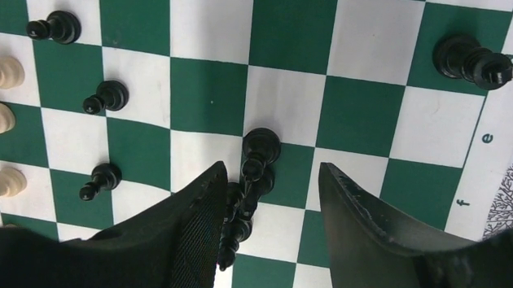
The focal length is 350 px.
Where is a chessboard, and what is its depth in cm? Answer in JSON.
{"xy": [268, 28], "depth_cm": 16.0}
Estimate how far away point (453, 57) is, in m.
0.15
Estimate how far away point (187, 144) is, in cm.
18.4
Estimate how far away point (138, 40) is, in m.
0.17
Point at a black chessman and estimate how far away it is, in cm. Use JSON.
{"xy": [466, 62], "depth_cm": 13.1}
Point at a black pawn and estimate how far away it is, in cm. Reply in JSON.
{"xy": [110, 99], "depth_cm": 17.1}
